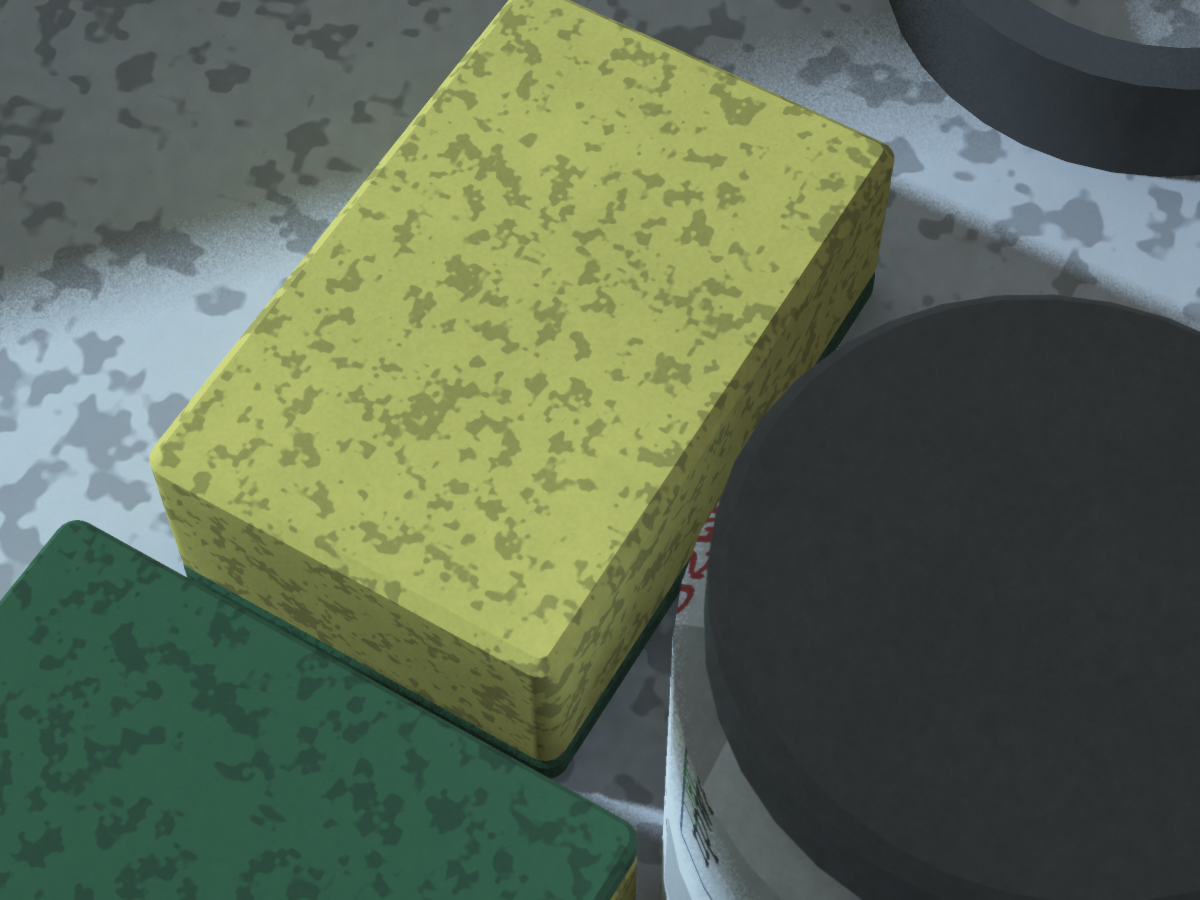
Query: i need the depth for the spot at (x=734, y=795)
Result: around 26.2 centimeters
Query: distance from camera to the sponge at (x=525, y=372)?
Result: around 35.5 centimeters
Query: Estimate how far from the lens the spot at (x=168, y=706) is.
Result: around 33.1 centimeters
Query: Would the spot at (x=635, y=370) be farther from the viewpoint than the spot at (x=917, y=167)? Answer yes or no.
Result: no
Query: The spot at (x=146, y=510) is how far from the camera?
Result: around 38.9 centimeters
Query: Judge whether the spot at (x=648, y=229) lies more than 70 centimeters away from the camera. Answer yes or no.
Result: no
